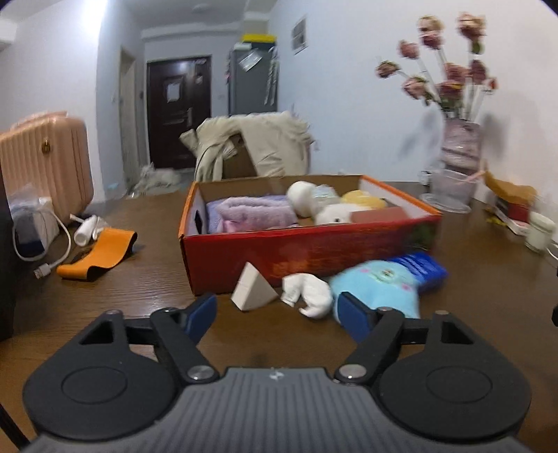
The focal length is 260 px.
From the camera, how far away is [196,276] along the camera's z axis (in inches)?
9.88

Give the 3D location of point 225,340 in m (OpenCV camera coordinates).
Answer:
(-0.047, 0.094, 0.210)

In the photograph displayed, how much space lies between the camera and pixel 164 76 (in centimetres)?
364.2

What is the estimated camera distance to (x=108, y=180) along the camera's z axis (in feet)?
7.866

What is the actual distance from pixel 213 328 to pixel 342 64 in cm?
166.3

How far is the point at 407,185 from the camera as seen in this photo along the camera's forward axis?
0.732 metres

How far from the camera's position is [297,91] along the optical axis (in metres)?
2.160

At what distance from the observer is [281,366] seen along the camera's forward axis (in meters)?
0.186

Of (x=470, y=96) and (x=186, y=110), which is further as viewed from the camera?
(x=186, y=110)

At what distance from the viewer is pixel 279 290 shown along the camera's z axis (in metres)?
0.275

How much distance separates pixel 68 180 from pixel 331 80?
5.430 ft

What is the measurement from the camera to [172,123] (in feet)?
13.320

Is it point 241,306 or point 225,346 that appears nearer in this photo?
point 225,346

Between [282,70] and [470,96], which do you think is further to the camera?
[282,70]

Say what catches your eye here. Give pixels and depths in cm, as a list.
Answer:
- red cardboard box (307,251): 26.7 cm
- blue plastic-wrapped pack (422,268): 26.6 cm
- small white crumpled sock-like cloth (309,296): 24.5 cm
- pale beige wedge-shaped sponge (253,289): 24.2 cm
- fluffy light-blue plush toy (377,284): 22.6 cm
- lilac folded towel (255,213): 33.7 cm

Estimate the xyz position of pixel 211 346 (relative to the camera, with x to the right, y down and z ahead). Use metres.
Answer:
(-0.058, 0.098, 0.202)

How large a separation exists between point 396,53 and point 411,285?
3.836 ft

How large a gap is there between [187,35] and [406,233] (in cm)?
492.0
